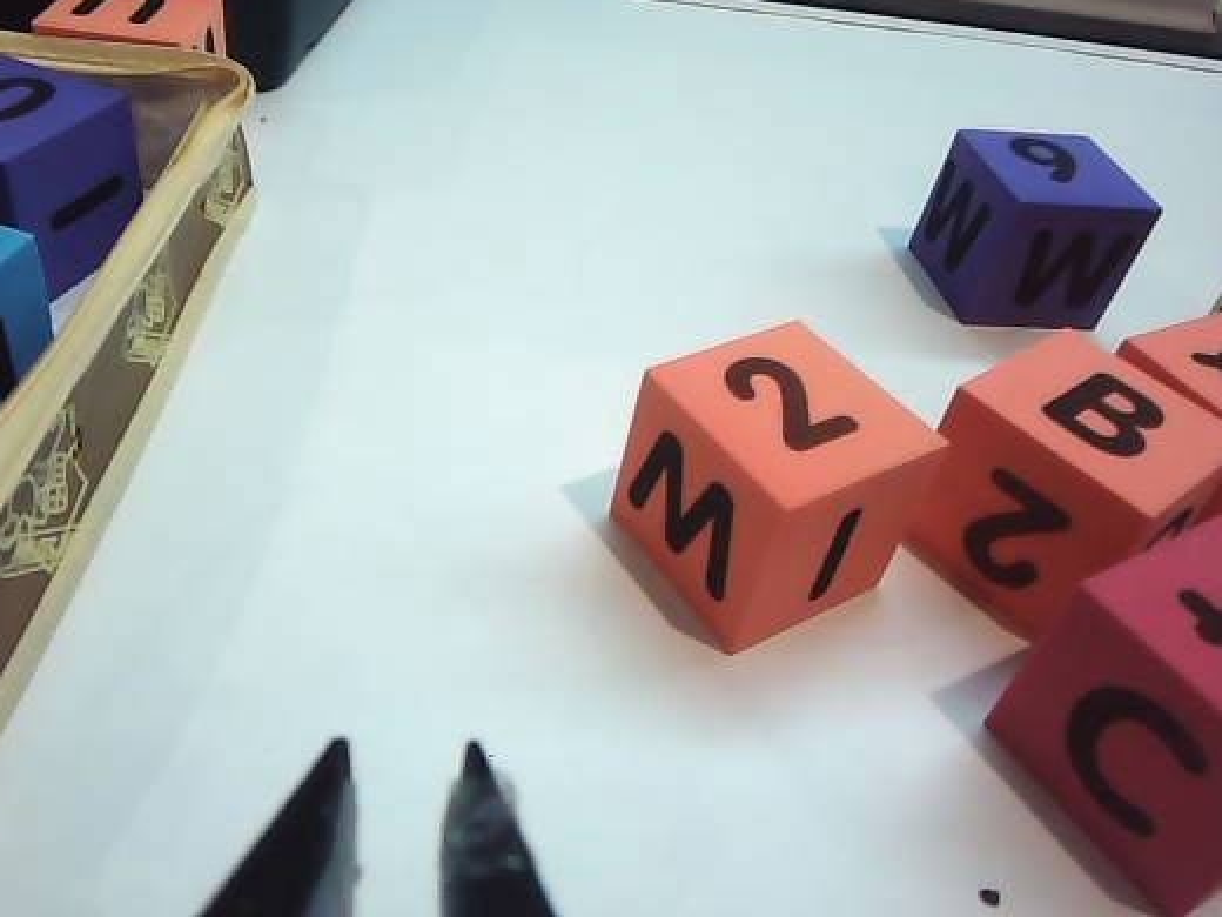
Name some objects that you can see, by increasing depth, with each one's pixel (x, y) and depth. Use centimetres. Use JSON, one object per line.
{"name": "red letter block", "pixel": [771, 480], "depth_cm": 22.7}
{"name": "blue letter block", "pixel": [1023, 229], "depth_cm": 34.9}

